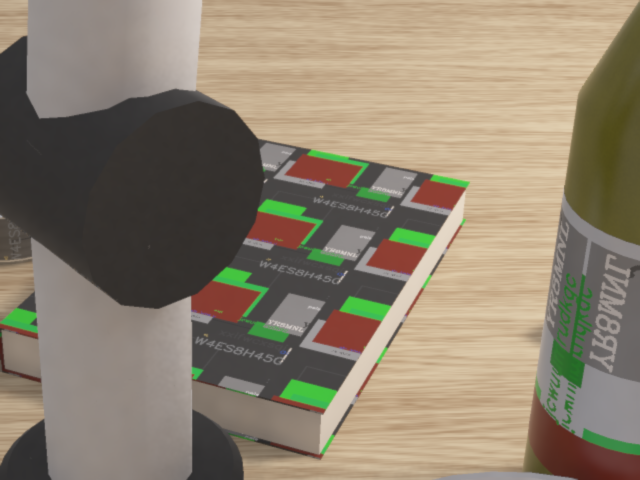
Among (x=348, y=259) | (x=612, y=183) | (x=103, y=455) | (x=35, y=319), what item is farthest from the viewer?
(x=348, y=259)

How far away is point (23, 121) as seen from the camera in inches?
17.11

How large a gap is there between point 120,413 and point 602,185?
186 millimetres

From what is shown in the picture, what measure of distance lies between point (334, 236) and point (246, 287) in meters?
0.069

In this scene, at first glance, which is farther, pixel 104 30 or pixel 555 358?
pixel 555 358

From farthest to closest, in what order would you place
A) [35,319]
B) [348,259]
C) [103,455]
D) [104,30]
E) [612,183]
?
1. [348,259]
2. [35,319]
3. [103,455]
4. [612,183]
5. [104,30]

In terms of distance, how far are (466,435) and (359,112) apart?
350 mm

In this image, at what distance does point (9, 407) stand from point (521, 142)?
0.405 metres

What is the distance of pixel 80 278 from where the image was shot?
17.71 inches

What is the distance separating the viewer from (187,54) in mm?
429

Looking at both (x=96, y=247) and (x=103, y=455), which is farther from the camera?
(x=103, y=455)

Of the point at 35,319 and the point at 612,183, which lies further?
the point at 35,319

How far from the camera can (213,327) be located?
0.625 meters

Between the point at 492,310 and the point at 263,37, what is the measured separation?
1.299 ft

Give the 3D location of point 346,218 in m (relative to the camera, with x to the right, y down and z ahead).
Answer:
(0.014, -0.012, 0.722)

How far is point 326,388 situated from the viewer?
23.11 inches

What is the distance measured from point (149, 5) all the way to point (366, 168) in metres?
0.376

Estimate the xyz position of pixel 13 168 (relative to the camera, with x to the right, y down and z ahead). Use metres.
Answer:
(-0.100, -0.023, 0.436)

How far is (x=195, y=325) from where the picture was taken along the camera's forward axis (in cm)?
62.6

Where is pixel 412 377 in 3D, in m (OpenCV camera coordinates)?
(0.044, 0.066, 0.641)

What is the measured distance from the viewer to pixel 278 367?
0.599m

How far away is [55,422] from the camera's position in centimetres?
48.9

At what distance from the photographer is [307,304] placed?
64.6 cm
